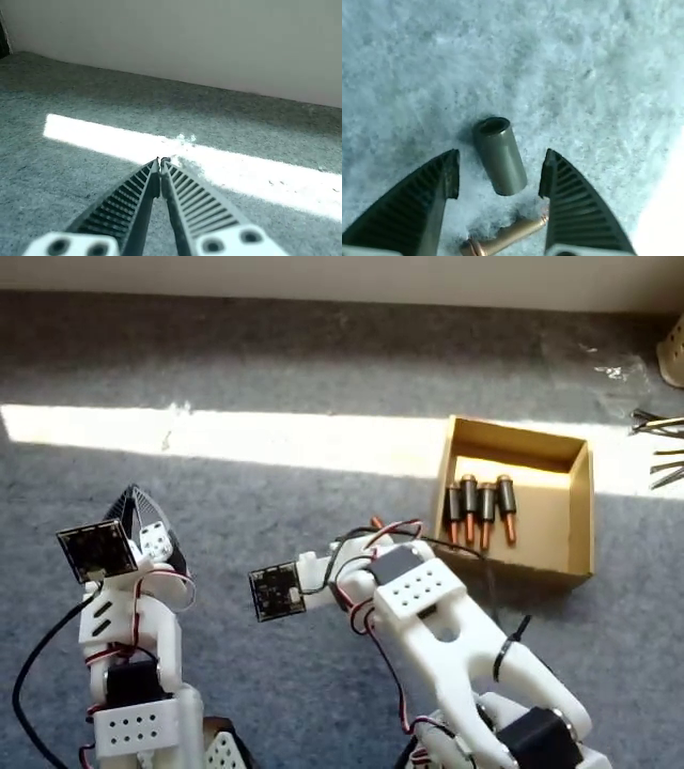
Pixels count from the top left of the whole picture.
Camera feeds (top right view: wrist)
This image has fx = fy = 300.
1. Length of the dark sleeve at pixel (x=500, y=155)?
(A) 4 centimetres
(B) 2 centimetres
A
2. How much jaw opening does the dark sleeve at pixel (x=500, y=155) require (cm)? A rough figure will do.
2 centimetres.
